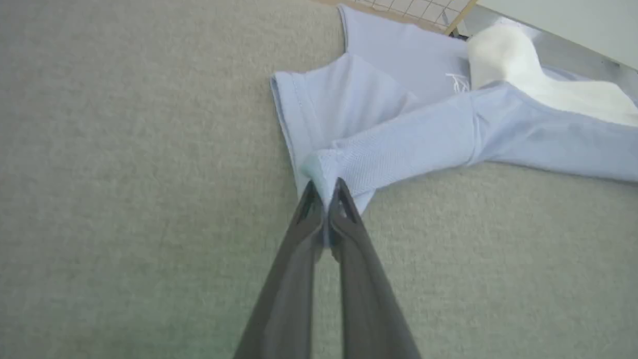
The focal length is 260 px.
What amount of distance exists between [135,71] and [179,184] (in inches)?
2.98

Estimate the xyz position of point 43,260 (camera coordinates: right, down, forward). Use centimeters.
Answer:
(-11.6, 3.4, 10.1)

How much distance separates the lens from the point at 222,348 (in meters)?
0.11

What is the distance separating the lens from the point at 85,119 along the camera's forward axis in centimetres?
12.3

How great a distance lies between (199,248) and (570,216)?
0.26 m

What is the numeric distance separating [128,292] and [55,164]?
7.1 cm

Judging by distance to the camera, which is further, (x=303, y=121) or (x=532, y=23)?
(x=532, y=23)

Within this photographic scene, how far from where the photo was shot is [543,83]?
21.4 centimetres

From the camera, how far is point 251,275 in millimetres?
119

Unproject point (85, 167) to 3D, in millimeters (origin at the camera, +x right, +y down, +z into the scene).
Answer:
(-111, -5, 116)

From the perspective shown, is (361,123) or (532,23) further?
(532,23)

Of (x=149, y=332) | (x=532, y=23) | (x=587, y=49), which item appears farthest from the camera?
(x=587, y=49)

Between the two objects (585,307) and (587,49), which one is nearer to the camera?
(585,307)

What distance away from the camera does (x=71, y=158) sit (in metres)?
0.12

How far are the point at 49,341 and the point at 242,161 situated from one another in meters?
0.11

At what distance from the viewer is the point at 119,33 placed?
14.6 cm

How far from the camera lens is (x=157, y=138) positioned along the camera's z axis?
129 millimetres

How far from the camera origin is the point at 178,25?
15.9 centimetres

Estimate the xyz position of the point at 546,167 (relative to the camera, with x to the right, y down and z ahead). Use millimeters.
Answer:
(183, -9, 198)

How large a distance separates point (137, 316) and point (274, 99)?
126mm

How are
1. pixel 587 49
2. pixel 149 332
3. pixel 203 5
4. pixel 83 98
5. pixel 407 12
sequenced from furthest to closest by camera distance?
1. pixel 587 49
2. pixel 407 12
3. pixel 203 5
4. pixel 83 98
5. pixel 149 332

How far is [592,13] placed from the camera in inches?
33.31

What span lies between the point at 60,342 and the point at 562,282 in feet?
0.90
